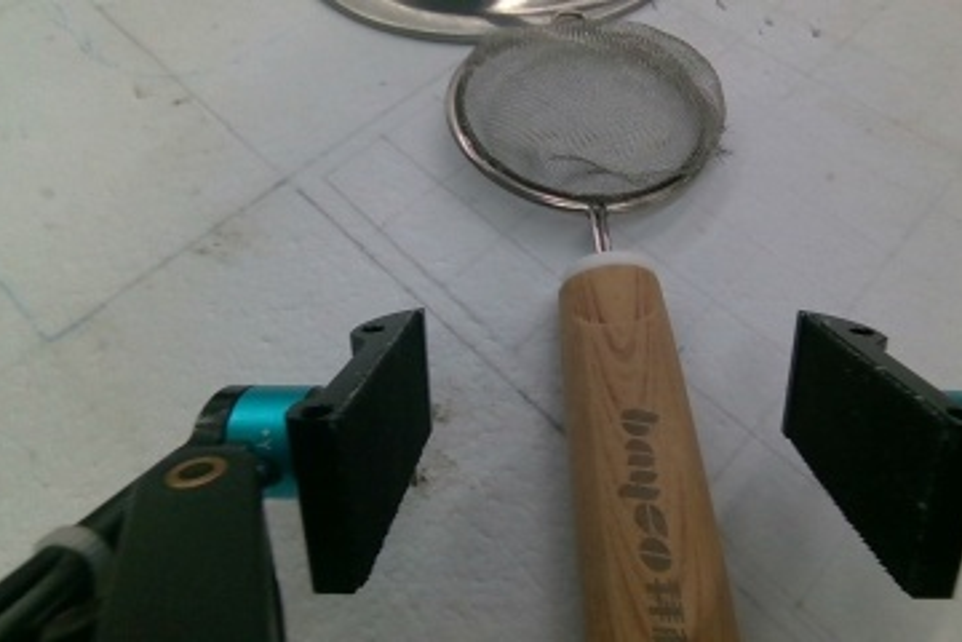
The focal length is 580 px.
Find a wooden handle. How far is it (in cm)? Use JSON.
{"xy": [650, 549], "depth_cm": 9.0}
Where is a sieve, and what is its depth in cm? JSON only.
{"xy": [586, 113], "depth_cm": 16.1}
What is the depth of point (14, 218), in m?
0.147
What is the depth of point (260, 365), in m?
0.127
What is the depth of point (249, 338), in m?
0.130
